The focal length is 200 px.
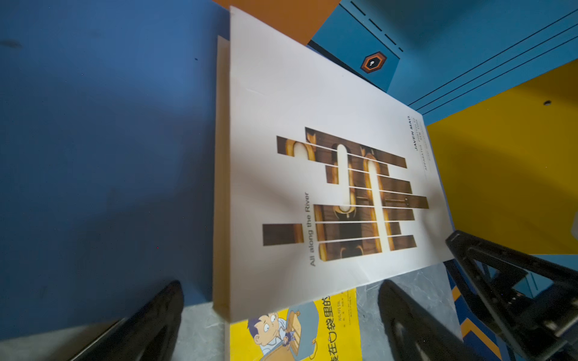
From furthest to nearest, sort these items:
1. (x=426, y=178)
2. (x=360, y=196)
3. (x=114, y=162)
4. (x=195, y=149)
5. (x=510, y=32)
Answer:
(x=510, y=32) > (x=426, y=178) > (x=360, y=196) > (x=195, y=149) > (x=114, y=162)

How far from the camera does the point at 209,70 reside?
14.1cm

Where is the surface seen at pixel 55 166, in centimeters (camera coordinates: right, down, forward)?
(-9.7, -0.4, 8.7)

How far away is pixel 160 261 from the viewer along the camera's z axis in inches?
3.89

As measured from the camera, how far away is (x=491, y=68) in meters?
0.417

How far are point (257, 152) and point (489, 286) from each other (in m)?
0.201

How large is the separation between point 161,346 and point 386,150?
0.209 metres

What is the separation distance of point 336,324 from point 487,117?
35.7 cm

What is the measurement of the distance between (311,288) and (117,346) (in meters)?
0.084

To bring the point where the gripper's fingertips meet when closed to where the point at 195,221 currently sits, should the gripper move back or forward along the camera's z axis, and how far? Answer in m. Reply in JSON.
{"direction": "forward", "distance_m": 0.018}

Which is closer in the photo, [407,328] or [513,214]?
[407,328]

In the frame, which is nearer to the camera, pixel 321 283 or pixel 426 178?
pixel 321 283

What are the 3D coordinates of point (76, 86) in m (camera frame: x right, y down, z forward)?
(-0.100, -0.041, 0.098)

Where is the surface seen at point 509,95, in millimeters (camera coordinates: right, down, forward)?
(311, -104, 276)

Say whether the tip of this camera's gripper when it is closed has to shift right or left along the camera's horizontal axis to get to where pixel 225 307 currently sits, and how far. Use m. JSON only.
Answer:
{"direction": "left", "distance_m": 0.023}

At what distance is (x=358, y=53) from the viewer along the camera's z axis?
1.245 feet

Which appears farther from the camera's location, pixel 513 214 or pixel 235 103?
pixel 513 214

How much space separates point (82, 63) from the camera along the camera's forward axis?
10.2 cm

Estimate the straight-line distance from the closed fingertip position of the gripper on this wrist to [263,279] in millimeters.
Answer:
10

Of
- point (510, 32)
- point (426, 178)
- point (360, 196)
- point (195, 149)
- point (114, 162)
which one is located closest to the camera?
point (114, 162)

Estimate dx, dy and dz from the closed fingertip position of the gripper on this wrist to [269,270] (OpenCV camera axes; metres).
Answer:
(-0.005, -0.008, 0.006)

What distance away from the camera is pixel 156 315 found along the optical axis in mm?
74

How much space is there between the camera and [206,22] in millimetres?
150

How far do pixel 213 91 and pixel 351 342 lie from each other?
36.8 cm

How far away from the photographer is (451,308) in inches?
20.93

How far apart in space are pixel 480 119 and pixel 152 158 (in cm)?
41.5

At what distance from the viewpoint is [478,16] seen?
0.325 metres
